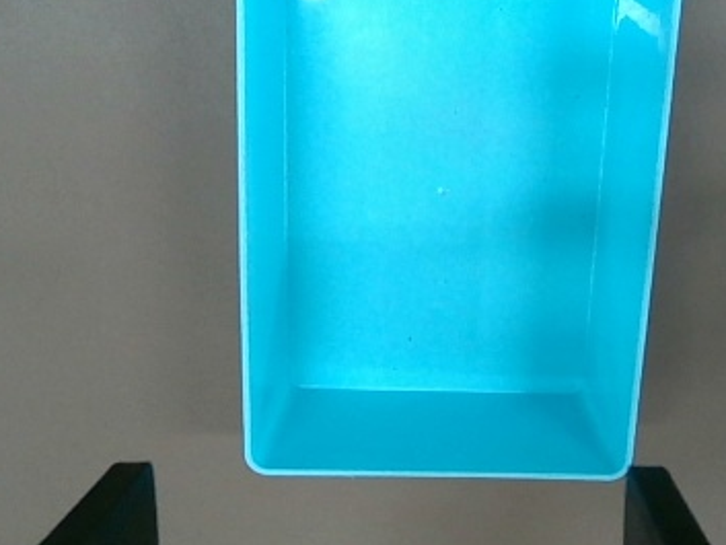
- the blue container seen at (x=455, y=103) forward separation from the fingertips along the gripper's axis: 39.2 cm
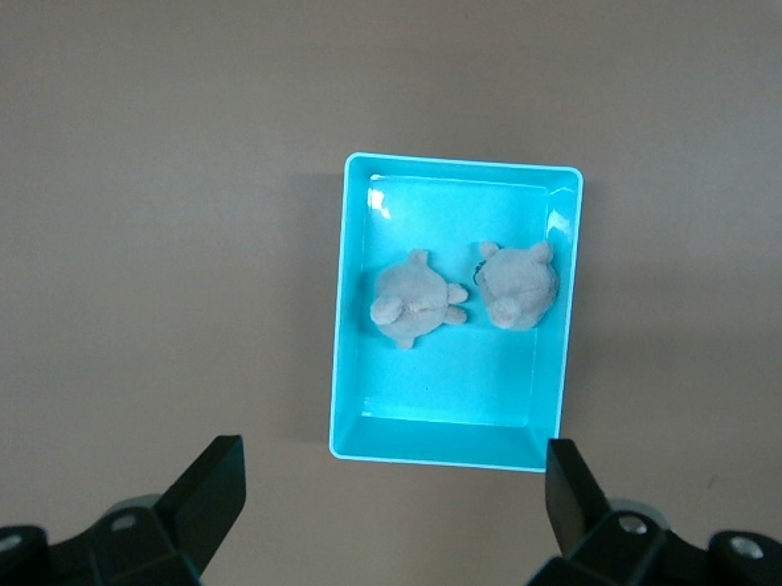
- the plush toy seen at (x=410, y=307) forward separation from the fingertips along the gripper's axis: 39.7 cm
